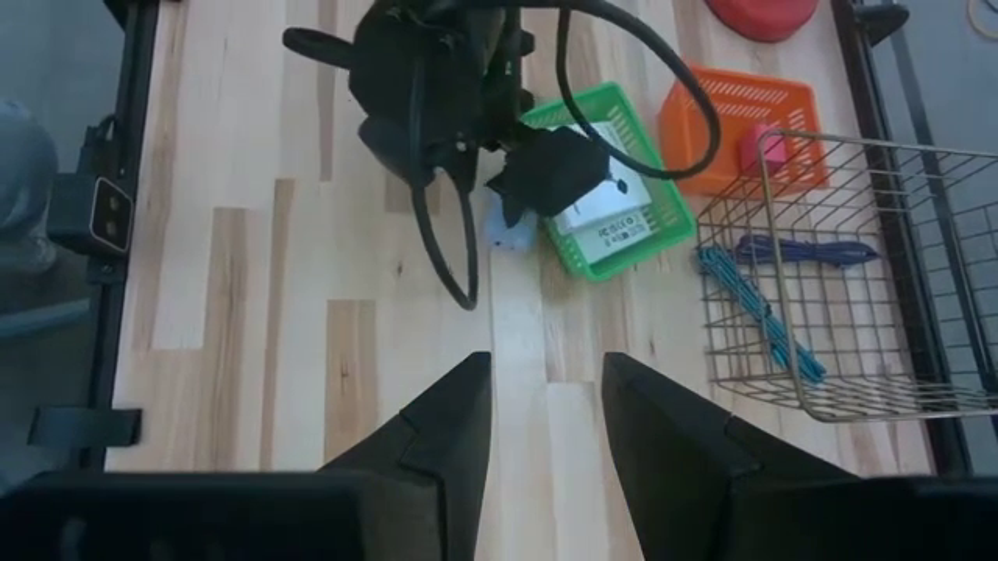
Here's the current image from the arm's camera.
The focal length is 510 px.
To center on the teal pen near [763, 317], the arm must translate right.
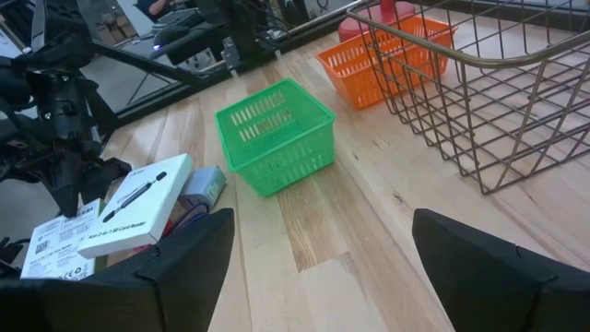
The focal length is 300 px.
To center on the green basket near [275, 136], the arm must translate left.
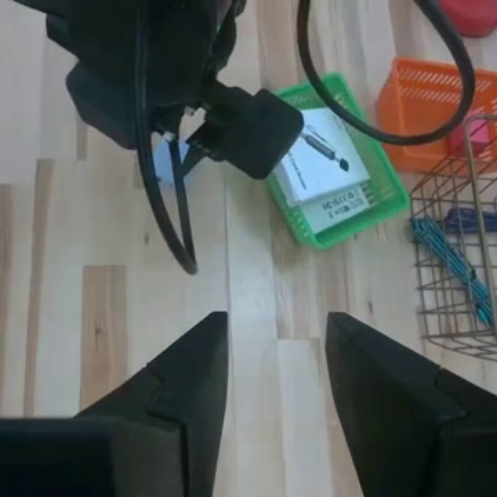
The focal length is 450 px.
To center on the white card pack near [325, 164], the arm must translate right.
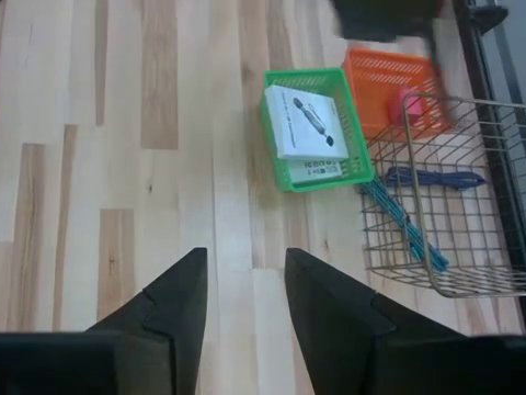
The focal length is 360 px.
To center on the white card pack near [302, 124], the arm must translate right.
